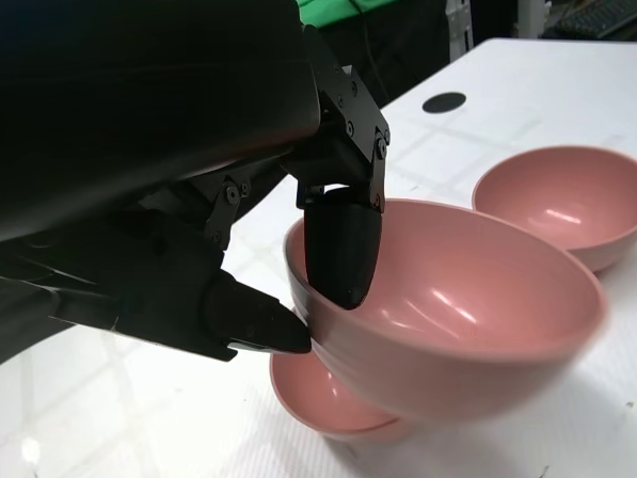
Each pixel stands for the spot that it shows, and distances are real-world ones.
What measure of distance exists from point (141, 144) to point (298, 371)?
0.25 m

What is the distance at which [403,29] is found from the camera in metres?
0.94

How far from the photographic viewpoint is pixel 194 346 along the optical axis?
0.10 m

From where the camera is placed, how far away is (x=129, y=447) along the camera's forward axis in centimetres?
33.4

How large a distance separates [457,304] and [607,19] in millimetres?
1151

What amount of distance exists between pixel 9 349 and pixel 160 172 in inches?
27.02

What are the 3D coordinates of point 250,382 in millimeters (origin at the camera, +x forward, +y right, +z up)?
(341, -55, -116)

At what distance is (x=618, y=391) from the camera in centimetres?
24.3

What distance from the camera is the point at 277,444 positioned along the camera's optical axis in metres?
0.29

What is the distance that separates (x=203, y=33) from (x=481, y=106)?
543 mm

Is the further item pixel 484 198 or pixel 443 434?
pixel 484 198

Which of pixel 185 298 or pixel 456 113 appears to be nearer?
pixel 185 298

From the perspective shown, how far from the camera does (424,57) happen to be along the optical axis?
99.9 cm

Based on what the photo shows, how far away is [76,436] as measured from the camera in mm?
360

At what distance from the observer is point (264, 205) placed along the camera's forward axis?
21.09 inches

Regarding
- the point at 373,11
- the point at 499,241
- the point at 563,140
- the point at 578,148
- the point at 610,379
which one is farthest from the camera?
the point at 373,11

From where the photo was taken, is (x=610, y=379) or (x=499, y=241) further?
(x=610, y=379)

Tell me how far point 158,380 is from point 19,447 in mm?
133

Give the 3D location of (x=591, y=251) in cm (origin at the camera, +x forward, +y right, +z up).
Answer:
(26.1, 17.2, -0.8)

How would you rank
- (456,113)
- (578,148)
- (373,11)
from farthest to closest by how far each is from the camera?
1. (373,11)
2. (456,113)
3. (578,148)

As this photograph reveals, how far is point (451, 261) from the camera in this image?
0.655 ft

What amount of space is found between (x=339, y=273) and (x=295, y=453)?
0.21 metres

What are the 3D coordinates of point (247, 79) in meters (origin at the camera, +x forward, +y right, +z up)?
(0.071, -0.012, 0.027)
